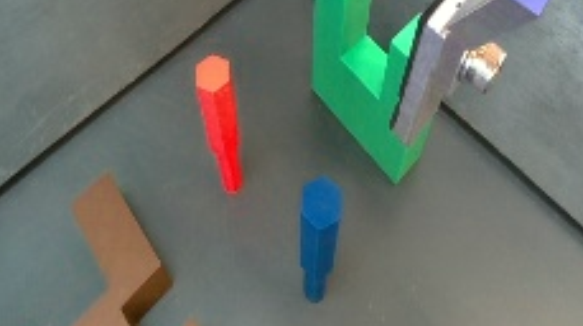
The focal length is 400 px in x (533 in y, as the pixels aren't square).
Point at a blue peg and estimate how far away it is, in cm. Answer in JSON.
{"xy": [316, 240], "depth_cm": 20.1}
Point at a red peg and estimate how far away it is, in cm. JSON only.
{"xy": [222, 123], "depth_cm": 25.2}
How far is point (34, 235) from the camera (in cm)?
29.5
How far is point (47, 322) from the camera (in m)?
0.267
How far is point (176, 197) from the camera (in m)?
0.311
